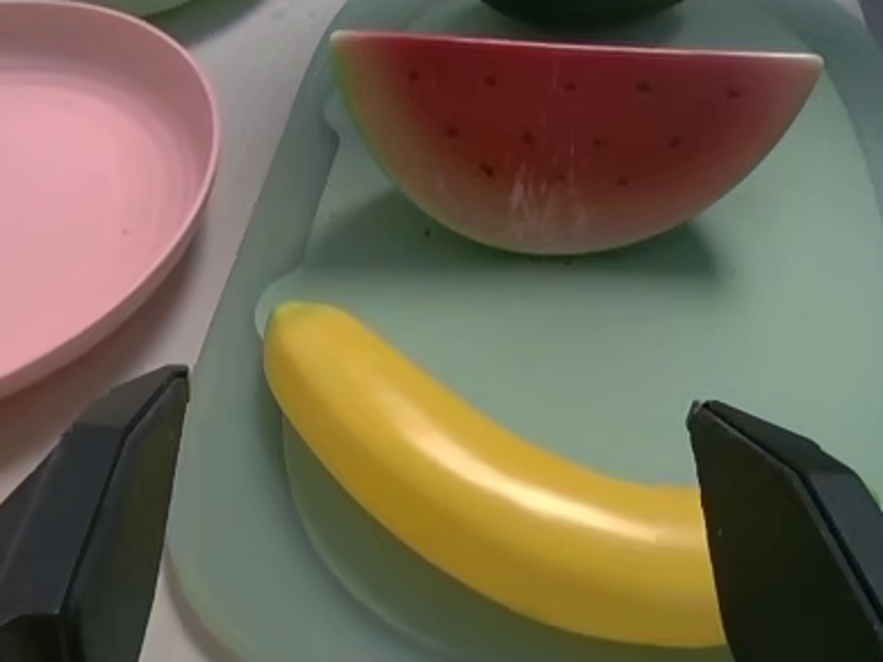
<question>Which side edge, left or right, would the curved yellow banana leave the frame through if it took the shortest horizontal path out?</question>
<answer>Right.</answer>
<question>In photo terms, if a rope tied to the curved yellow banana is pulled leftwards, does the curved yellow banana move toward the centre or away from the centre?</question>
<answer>Toward the centre.</answer>
